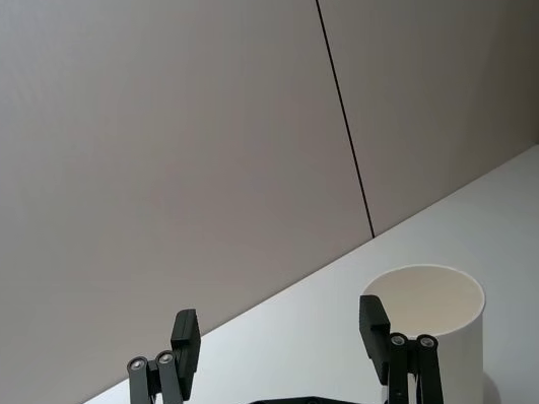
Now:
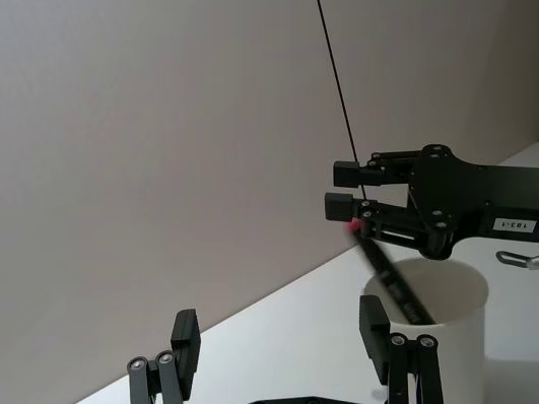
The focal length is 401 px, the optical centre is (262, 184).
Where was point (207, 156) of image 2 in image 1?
[208, 160]
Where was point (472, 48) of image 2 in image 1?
[472, 50]
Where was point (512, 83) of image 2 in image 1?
[511, 86]
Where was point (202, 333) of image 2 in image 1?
[203, 335]
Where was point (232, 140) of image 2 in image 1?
[233, 144]
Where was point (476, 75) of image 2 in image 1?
[476, 78]
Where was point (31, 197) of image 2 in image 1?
[33, 202]
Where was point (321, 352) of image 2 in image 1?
[321, 356]
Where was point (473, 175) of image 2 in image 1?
moved
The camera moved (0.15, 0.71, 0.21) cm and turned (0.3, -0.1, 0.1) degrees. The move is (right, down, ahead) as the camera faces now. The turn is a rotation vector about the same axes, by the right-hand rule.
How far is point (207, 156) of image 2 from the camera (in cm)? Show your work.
In image 1: (208, 160)
Lens distortion: small
Corrected for the turn = (208, 160) rotated by (-0.3, 0.1, -0.1) degrees = (209, 162)
Shift in y = 162 - 156 = 6 px, too small to triangulate
Estimated depth ≈ 48.0 cm
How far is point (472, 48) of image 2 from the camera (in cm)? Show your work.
In image 1: (472, 50)
Lens distortion: small
Corrected for the turn = (472, 50) rotated by (-0.3, 0.1, -0.1) degrees = (472, 52)
Shift in y = 52 - 48 = 4 px, too small to triangulate
Estimated depth ≈ 66.1 cm
